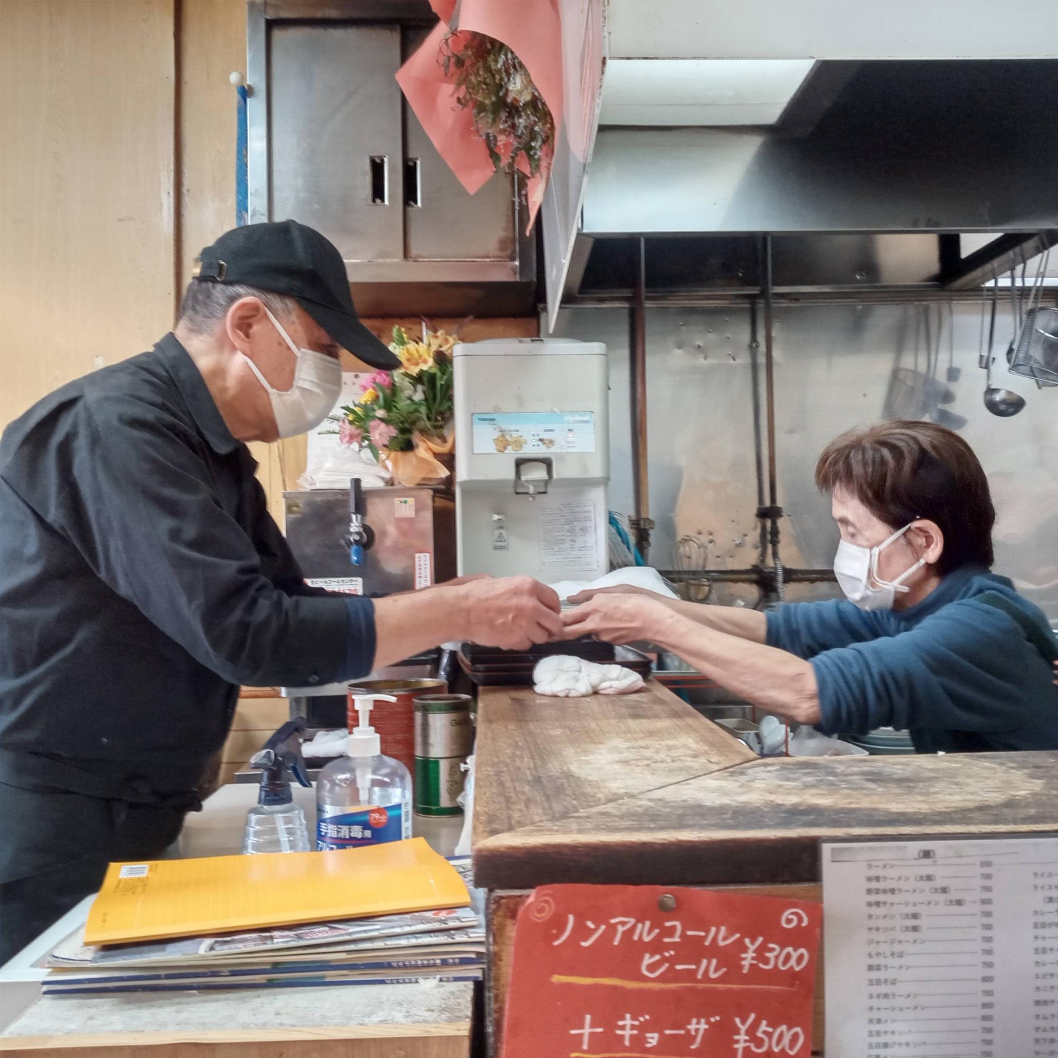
Query: The black baseball cap at (296, 279) or the hanging ladle at (996, 392), farther from camera?
Result: hanging ladle
Query: Q: distance between the hanging ladle at (996, 392) and the spot at pixel (420, 200)? Answer in m. Just the number.
Result: 1.11
Query: Answer this for the image: the yellow folder at (268, 892) closer to the camera than the metal pipe on wall at (769, 406)? (Y/N)
Result: Y
